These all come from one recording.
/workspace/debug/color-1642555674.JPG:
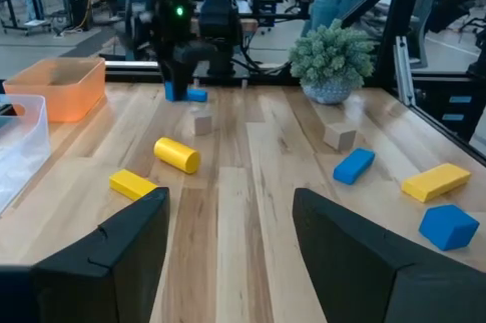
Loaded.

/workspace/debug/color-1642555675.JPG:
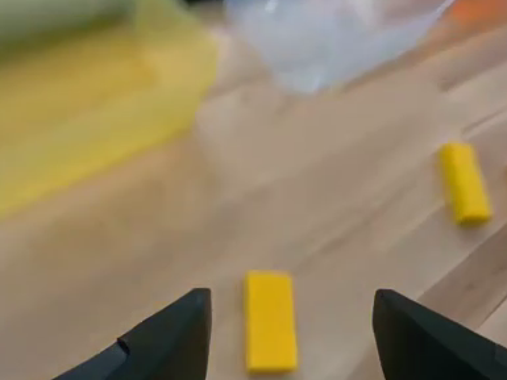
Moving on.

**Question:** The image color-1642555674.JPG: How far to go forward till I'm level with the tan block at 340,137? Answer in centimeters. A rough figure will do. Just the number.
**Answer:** 35

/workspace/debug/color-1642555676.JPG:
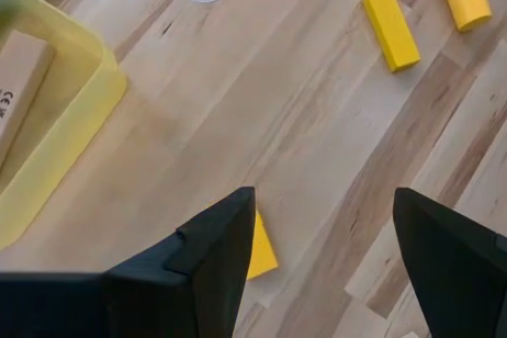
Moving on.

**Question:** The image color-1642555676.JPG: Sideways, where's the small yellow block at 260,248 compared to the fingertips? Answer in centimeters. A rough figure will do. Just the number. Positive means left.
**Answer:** 4

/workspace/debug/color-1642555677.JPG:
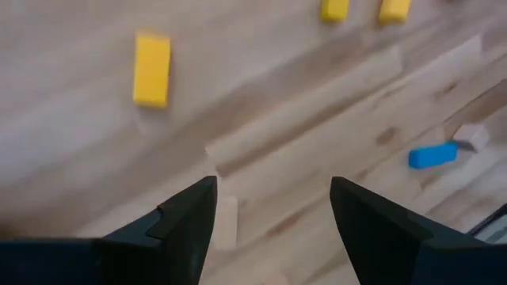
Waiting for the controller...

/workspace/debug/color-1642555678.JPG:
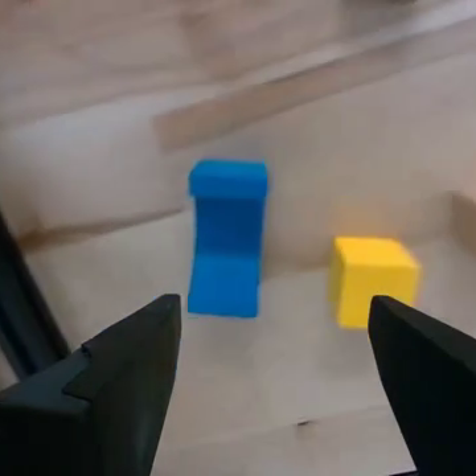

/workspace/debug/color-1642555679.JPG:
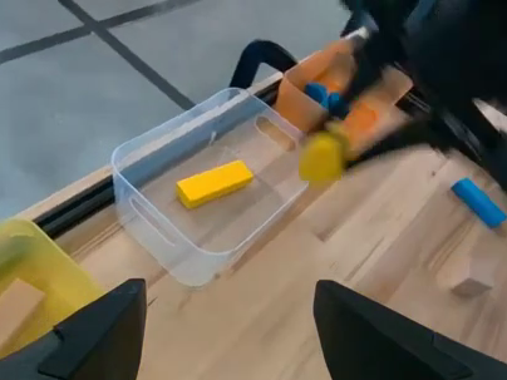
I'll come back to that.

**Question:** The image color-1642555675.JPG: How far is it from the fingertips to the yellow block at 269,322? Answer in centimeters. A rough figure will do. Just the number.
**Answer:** 16

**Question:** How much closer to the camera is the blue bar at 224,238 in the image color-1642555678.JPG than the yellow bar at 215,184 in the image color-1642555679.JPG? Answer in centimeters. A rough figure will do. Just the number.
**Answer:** 27

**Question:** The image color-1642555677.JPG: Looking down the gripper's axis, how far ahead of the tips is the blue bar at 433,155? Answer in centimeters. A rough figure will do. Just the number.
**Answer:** 25

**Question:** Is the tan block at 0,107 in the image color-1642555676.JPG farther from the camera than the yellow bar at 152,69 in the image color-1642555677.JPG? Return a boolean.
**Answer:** True

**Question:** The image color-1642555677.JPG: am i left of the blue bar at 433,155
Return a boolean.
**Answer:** True

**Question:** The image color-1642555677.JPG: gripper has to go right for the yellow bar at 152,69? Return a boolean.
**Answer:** False

